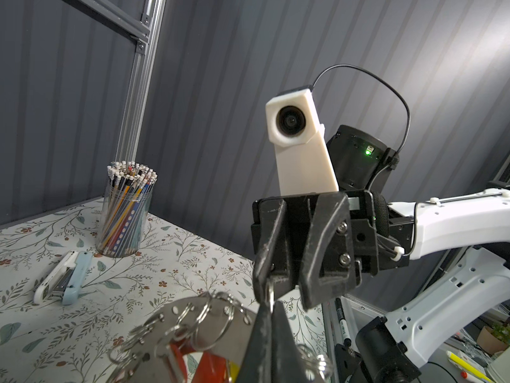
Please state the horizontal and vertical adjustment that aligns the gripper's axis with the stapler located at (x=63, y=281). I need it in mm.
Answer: left by 343 and down by 199
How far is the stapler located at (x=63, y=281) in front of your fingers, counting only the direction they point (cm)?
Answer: 20.1
